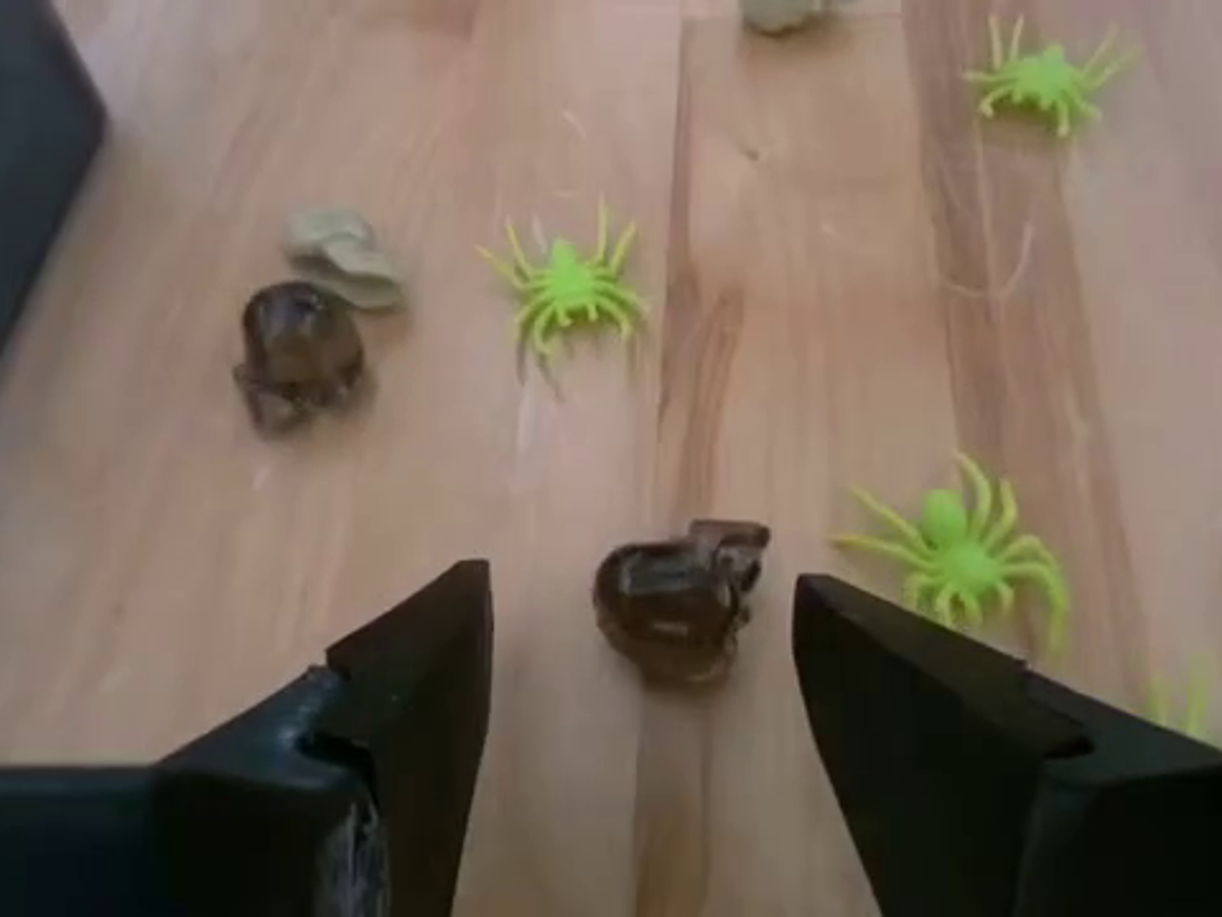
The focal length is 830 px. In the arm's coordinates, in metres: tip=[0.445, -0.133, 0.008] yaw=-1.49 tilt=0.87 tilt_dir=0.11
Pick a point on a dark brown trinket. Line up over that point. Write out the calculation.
Dark brown trinket: pixel (681, 604)
Going straight down, the gripper lands at: (638, 611)
Offset right in the image ≈ 0.006 m
Offset up in the image ≈ -0.001 m
Image right, in the arm's axes = (cos(yaw), sin(yaw)) = (cos(-1.49), sin(-1.49)) = (0.081, -0.997)
Image up, in the arm's axes = (-sin(yaw), cos(yaw)) = (0.997, 0.081)
Move = offset right × image right + offset up × image up = 0.006 × (0.081, -0.997) + (-0.001) × (0.997, 0.081) = (-0.001, -0.006) m
Goal = tip + move = (0.445, -0.133) + (-0.001, -0.006) = (0.444, -0.139) m
Length of the move = √((-0.001)² + (-0.006)²) = 0.006 m
Lined up before moving (within 0.02 m)? 0.006 < 0.02, so yes
